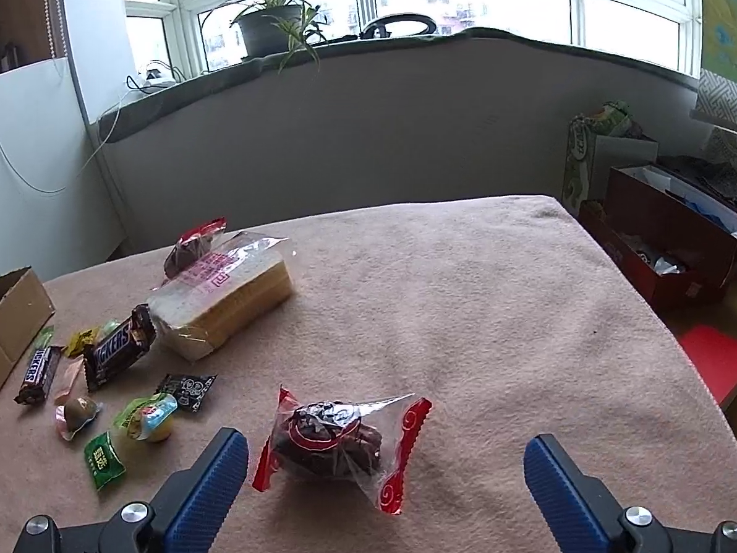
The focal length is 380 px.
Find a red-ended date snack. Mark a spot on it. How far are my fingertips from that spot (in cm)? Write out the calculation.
Where the fingertips would meet: at (385, 437), depth: about 12.9 cm
Red-ended date snack: at (365, 441), depth: about 15.1 cm
Forward = object depth - fingertip depth = 15.1 - 12.9 = 2.2 cm
Right of the fingertips: about -0.8 cm
Down from the fingertips: about 0.8 cm
Total distance = sqrt(forward^2 + right^2 + down^2) = sqrt(2.2^2 + (-0.8)^2 + 0.8^2) = 2.5 cm
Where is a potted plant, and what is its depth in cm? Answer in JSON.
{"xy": [264, 14], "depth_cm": 54.3}
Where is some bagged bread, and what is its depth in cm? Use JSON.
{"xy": [241, 279], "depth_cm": 24.6}
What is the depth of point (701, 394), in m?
0.162
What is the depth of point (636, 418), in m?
0.166
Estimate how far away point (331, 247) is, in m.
0.330
